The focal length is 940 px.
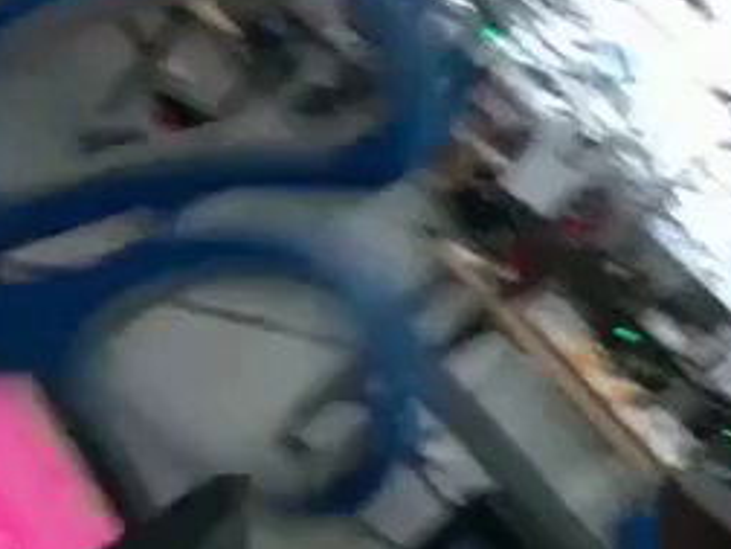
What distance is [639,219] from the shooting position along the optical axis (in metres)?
3.603

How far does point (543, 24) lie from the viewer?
3896 millimetres

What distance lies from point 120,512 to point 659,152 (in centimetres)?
335.4

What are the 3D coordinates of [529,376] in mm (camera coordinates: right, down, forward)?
(475, 297, 2715)

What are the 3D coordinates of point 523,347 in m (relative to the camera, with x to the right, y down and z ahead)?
(0.426, 0.198, 2.529)

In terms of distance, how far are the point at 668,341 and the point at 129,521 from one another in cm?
314.2

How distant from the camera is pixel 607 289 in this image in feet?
11.730

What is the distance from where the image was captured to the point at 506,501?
2.638m

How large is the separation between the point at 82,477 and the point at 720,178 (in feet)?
10.862

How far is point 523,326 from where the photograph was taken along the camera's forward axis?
100.48 inches

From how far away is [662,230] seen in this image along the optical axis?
355.6 centimetres

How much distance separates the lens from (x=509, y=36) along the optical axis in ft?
12.997

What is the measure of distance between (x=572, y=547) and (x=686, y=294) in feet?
4.380

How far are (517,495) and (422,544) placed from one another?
0.307 metres

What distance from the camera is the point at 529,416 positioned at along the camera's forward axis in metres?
2.681

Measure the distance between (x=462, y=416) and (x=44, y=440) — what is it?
7.587ft

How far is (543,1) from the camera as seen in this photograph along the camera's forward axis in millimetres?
3906

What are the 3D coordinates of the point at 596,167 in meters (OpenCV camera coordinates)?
(0.901, -0.414, 3.717)
